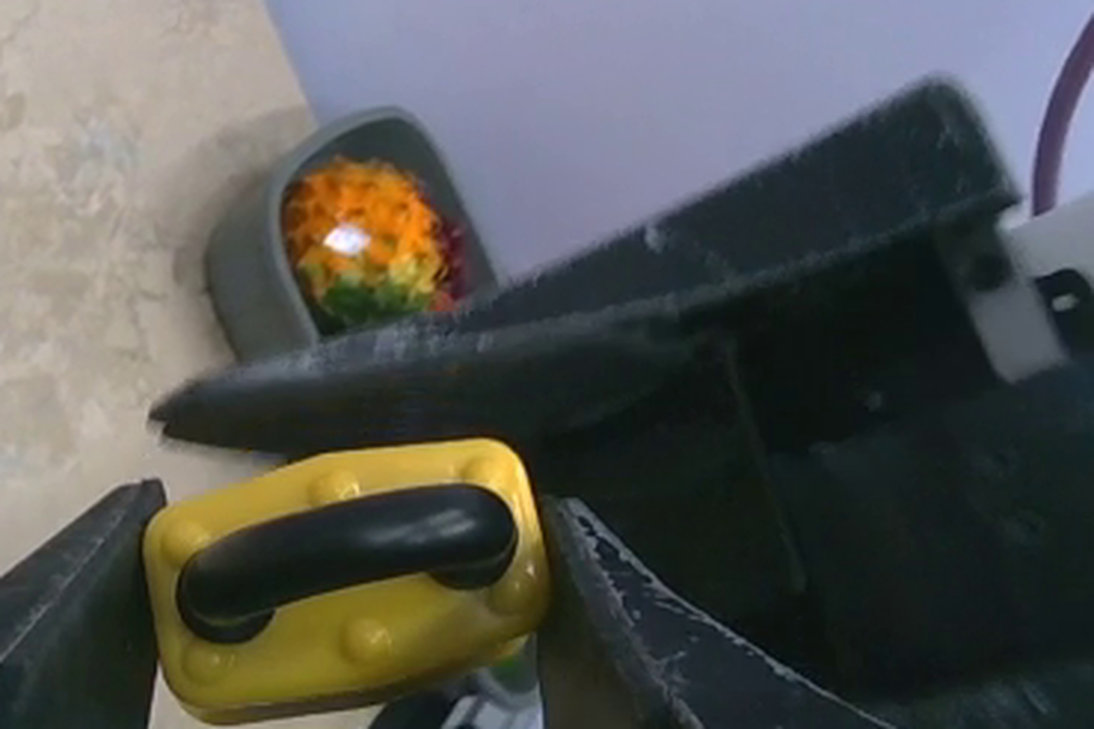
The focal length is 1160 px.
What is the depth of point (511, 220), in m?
0.821
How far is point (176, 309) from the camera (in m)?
0.604
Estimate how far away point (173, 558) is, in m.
0.125
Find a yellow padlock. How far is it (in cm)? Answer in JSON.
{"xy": [366, 576], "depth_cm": 11.6}
